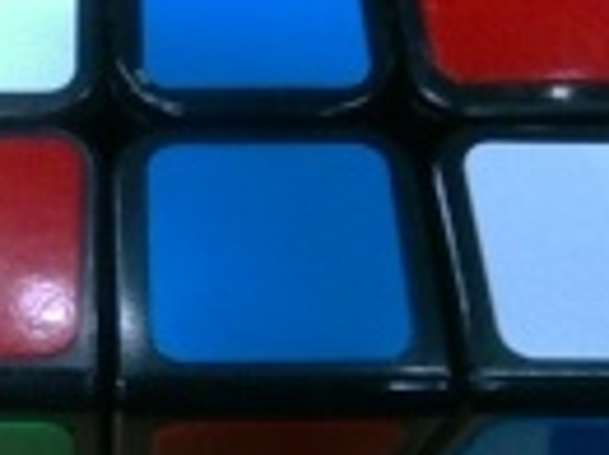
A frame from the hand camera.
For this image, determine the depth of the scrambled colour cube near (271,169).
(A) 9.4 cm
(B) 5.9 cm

(B)

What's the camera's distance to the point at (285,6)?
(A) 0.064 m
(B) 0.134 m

(A)

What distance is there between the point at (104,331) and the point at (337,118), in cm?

1.9 cm

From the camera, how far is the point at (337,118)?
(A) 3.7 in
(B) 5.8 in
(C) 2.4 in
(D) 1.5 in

(C)

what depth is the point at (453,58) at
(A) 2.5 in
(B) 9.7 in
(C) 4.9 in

(A)

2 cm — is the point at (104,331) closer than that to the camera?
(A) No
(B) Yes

(A)

